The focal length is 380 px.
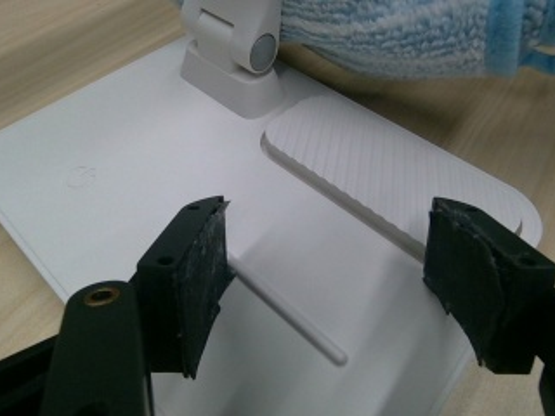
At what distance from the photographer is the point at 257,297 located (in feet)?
0.331

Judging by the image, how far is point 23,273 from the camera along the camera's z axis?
0.408 ft

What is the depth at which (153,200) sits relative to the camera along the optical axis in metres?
0.122

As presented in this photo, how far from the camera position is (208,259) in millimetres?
81

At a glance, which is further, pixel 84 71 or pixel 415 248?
pixel 84 71

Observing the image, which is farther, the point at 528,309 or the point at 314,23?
the point at 314,23

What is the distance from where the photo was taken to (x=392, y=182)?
125 mm

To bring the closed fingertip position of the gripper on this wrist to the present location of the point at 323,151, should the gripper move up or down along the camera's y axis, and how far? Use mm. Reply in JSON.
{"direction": "up", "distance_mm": 28}

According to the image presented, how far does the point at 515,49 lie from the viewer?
11.5 centimetres

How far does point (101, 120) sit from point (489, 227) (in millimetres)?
137

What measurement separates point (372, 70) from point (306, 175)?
0.165 feet

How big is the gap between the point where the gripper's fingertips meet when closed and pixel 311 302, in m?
0.021

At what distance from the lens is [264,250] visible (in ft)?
0.371

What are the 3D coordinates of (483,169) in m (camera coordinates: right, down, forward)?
(0.086, -0.016, 0.152)

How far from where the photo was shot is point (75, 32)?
0.216 metres

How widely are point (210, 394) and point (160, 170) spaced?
0.253 ft

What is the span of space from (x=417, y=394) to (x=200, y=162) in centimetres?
9.9

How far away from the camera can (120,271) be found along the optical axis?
0.100 m

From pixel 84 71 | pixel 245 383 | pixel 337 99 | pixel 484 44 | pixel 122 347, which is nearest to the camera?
pixel 122 347

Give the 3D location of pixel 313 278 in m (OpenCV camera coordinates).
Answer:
(0.011, 0.021, 0.110)

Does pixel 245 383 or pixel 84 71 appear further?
pixel 84 71

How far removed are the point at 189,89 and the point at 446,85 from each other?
0.127 metres

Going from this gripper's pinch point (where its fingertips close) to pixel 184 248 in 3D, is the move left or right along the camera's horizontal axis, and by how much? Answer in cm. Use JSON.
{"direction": "left", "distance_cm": 3.2}

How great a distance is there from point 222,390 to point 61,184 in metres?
0.089

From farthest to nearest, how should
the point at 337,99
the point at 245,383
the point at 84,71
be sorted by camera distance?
the point at 84,71 > the point at 337,99 > the point at 245,383

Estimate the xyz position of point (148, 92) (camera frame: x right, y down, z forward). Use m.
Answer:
(-0.052, -0.047, 0.156)

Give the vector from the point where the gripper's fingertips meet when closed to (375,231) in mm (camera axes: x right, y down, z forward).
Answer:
(16, 0, 7)
